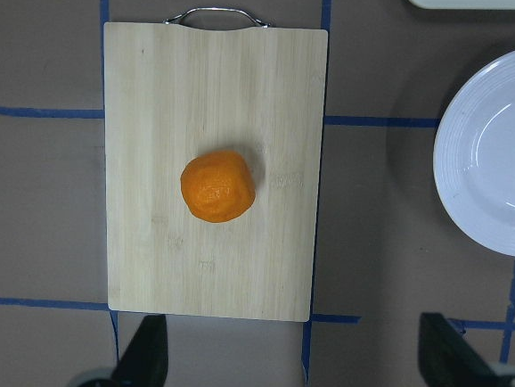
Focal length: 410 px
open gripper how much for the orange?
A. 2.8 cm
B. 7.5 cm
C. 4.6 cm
B.
